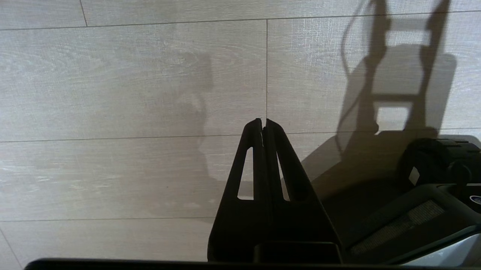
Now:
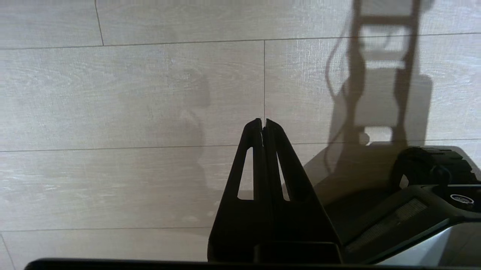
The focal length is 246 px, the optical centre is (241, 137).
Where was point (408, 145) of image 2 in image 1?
[420, 134]
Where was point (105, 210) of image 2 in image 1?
[102, 201]
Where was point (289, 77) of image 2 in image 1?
[294, 61]
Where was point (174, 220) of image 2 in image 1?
[173, 211]
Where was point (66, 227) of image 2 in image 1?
[63, 218]
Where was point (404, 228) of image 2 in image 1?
[418, 233]
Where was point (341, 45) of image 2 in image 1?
[354, 25]
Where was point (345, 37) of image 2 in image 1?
[359, 15]
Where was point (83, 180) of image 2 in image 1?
[76, 171]
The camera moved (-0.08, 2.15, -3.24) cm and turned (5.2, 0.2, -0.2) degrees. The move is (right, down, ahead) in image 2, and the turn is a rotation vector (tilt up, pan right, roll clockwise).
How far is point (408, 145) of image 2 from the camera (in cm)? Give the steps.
Same point in image 1: (420, 134)
Lens distortion: small
With the camera's turn undone = (420, 134) rotated by (-5.2, -0.2, 0.2) degrees = (419, 157)
Disparity in y = 157 − 145 = 12 px
Pixels from centre = 157 − 137 = 20 px
Depth = (focal length × move down − pixels from centre × move ahead) / disparity = (246 × 2.15 − 20 × (-3.24)) / 12 = (528.9 − (-64.8)) / 12 = 593.7 / 12 = 49.5 cm
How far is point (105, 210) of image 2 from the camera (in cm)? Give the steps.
Same point in image 1: (102, 201)
Lens distortion: small
With the camera's turn undone = (102, 201) rotated by (-5.2, -0.2, 0.2) degrees = (97, 225)
Disparity in y = 225 − 210 = 15 px
Pixels from centre = 225 − 137 = 88 px
Depth = (focal length × move down − pixels from centre × move ahead) / disparity = (246 × 2.15 − 88 × (-3.24)) / 15 = (528.9 − (-285.12)) / 15 = 814.02 / 15 = 54.3 cm
